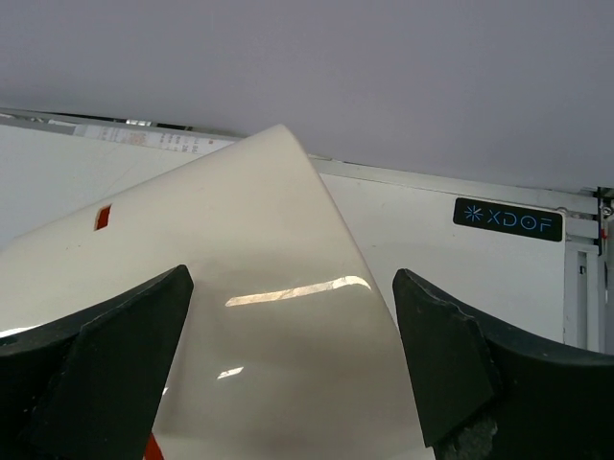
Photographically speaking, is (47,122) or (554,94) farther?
(47,122)

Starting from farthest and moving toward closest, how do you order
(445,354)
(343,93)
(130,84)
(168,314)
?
(130,84) > (343,93) > (168,314) > (445,354)

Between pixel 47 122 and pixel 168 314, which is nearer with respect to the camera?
pixel 168 314

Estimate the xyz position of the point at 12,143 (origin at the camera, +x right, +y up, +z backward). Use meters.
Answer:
(-0.450, 0.141, -0.567)

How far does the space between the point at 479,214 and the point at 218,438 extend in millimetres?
372

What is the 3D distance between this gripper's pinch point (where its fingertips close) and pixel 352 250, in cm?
2.6

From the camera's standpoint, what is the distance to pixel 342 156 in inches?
19.33

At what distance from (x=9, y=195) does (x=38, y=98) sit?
16.2 cm

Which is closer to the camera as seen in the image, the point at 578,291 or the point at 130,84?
the point at 578,291

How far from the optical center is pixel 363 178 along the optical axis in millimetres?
461

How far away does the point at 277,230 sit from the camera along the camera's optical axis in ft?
0.503

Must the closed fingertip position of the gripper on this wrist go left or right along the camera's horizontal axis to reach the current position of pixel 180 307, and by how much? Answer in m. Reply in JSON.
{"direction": "left", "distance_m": 0.041}

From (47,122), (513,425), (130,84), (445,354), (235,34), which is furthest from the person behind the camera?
(47,122)

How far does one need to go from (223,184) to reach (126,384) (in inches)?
3.88

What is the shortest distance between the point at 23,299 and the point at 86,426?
0.119 m

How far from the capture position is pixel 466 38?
29.8 cm

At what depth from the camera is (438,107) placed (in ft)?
1.222

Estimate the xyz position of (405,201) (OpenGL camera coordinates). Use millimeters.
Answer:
(114, 39, -436)

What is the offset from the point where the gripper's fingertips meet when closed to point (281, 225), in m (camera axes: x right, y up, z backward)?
(-0.004, 0.021, -0.005)

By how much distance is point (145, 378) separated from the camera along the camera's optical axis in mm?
110

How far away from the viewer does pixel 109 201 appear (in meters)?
0.200

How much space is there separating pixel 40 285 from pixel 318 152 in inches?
15.07

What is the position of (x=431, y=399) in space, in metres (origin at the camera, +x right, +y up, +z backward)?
(0.036, -0.048, -0.108)

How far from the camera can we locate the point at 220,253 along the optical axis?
0.154 m

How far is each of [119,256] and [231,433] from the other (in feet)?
0.297

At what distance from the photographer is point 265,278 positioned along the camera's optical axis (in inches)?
5.69

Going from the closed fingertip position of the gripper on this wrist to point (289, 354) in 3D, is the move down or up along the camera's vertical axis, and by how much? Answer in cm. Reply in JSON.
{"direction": "down", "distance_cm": 2.7}
